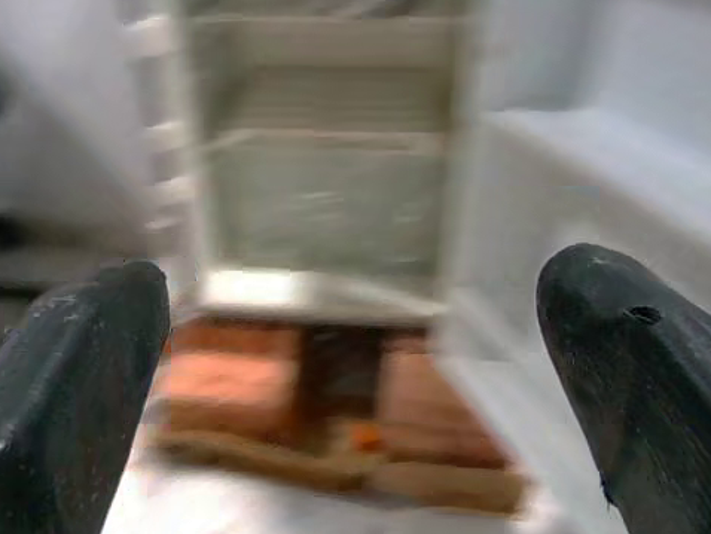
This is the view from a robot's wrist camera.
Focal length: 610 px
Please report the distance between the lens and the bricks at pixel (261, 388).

97 centimetres

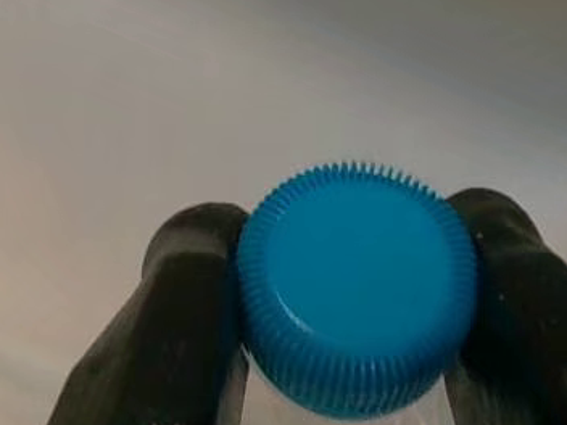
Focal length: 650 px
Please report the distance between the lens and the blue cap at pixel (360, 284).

8 centimetres

